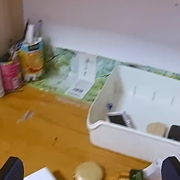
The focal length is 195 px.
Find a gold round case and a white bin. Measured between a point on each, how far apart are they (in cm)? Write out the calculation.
Gold round case: pixel (89, 173), depth ≈ 35.1 cm
White bin: pixel (159, 147), depth ≈ 34.8 cm
Difference across the image ≈ 14.1 cm
Depth difference = 35.1 - 34.8 = 0.3 cm
Distance = √(difference across the image² + depth difference²) = √(14.1² + 0.3²) = 14.1 cm
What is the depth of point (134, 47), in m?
0.505
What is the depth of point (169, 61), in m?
0.487
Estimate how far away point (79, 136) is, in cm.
44.5
